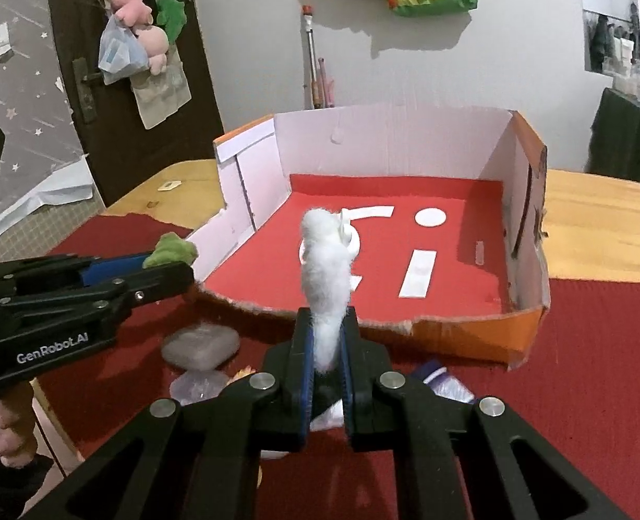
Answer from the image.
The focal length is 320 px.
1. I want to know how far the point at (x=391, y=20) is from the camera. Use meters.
0.971
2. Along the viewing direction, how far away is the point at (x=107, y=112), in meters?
0.963
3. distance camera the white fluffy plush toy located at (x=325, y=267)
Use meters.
0.113
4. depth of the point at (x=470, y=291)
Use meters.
0.221
